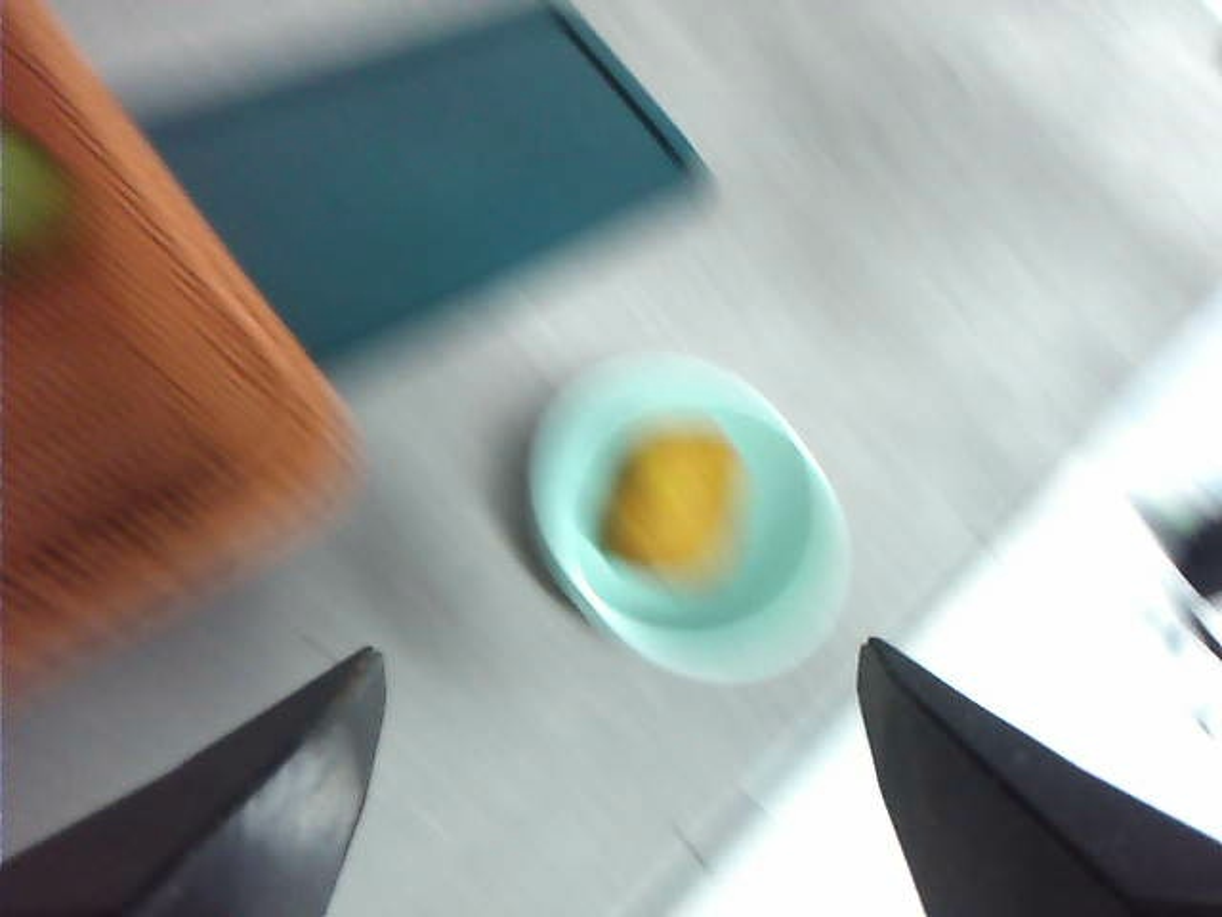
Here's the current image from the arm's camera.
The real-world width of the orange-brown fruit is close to 53 millimetres.
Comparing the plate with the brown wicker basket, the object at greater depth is the plate.
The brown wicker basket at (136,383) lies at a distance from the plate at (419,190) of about 154 millimetres.
